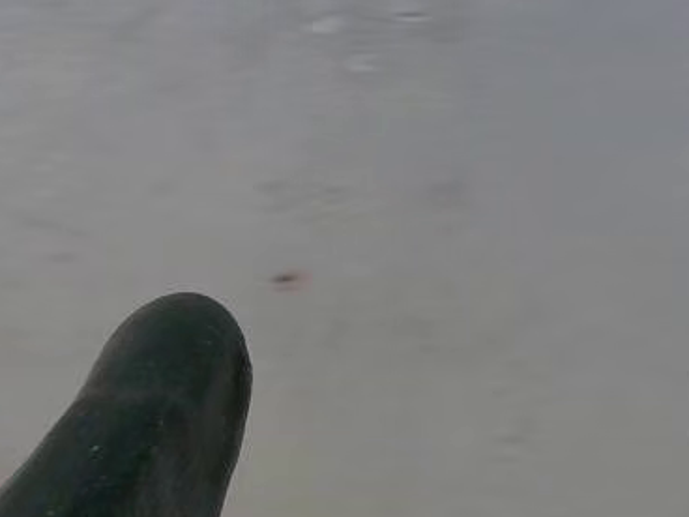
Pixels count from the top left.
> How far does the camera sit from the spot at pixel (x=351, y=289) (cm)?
44.9 cm
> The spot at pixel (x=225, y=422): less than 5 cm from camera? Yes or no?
No
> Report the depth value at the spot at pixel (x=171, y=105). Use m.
0.414 m
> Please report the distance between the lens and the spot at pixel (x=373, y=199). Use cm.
42.3 cm
